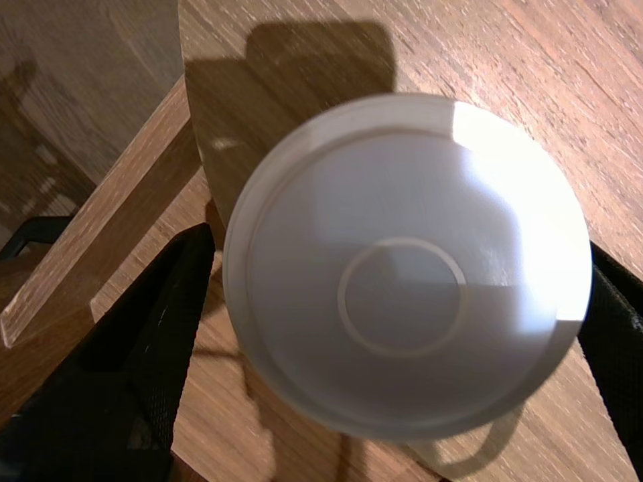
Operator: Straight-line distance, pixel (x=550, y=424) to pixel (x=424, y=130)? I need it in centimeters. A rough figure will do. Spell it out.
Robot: thirteen centimetres
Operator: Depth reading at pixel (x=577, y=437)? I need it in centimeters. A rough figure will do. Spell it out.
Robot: fifteen centimetres
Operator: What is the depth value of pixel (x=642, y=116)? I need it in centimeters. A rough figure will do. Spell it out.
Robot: thirteen centimetres
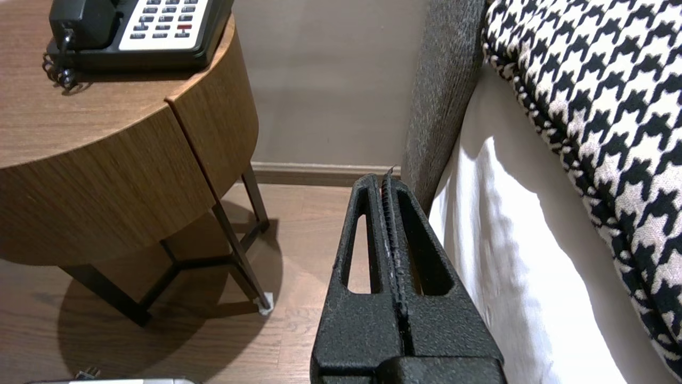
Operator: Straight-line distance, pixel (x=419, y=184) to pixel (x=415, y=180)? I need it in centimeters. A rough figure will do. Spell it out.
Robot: one centimetre
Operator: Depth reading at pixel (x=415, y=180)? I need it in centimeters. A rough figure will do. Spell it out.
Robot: fifty-seven centimetres
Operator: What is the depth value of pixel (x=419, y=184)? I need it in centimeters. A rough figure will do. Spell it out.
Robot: fifty-six centimetres
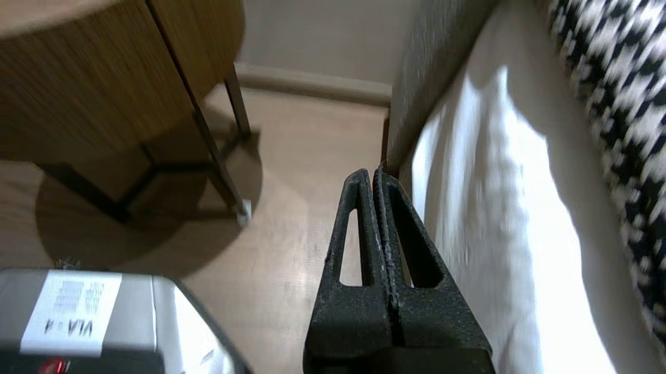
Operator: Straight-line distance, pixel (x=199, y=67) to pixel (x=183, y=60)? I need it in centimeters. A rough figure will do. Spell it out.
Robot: three centimetres
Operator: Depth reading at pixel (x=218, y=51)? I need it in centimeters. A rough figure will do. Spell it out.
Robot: forty-one centimetres
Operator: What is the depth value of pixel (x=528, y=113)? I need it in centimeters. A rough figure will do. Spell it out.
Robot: twenty-nine centimetres
